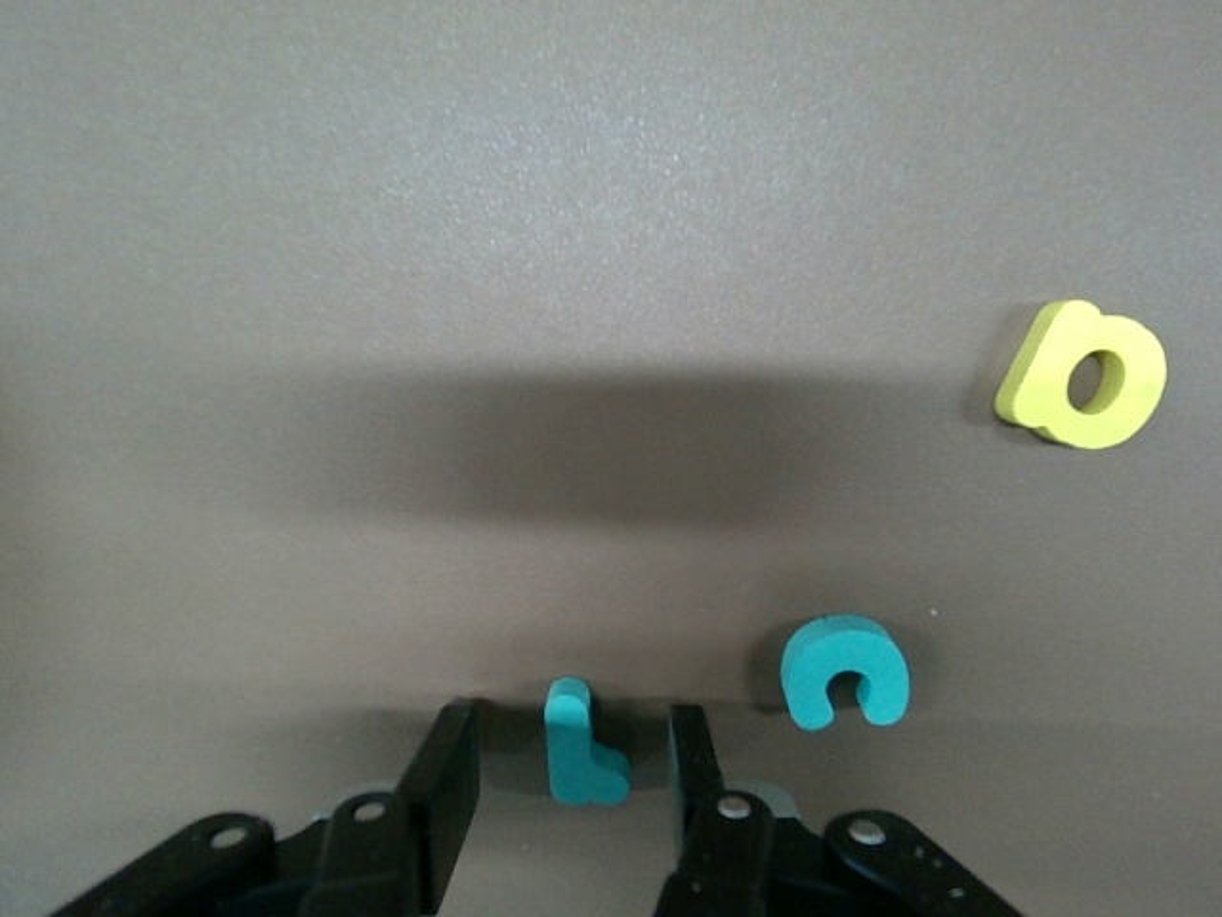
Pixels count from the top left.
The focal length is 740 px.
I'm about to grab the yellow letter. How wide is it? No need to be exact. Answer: Somewhere near 1 in.
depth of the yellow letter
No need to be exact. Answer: About 5 in from the camera.
